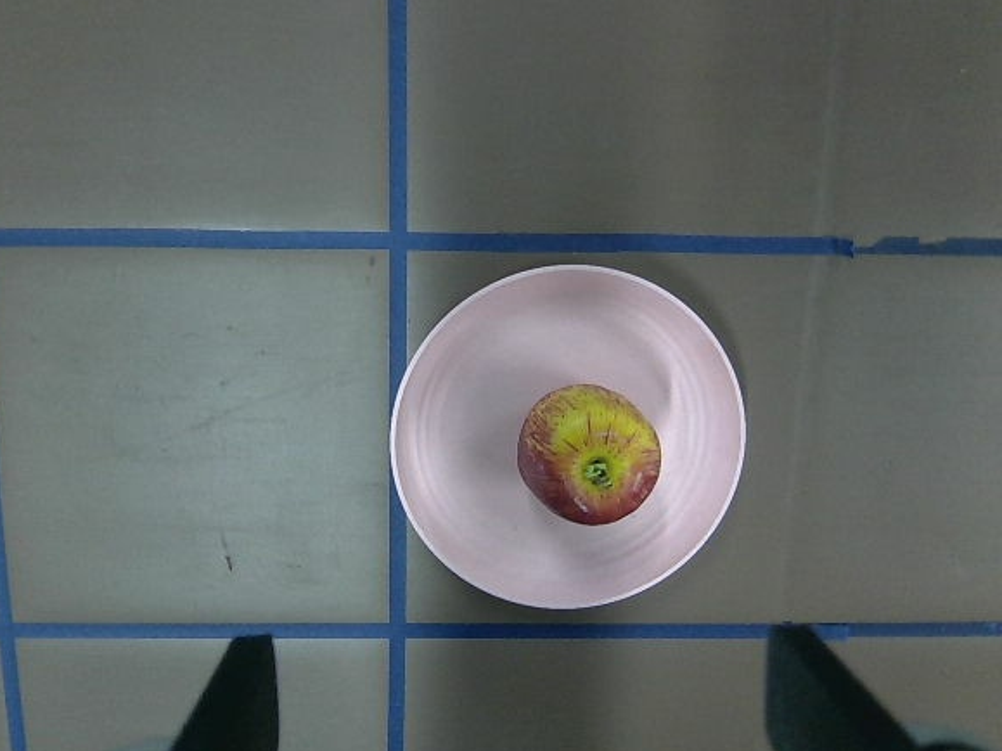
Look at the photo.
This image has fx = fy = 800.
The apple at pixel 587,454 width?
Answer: 7 cm
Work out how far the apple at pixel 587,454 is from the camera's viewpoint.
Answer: 40 cm
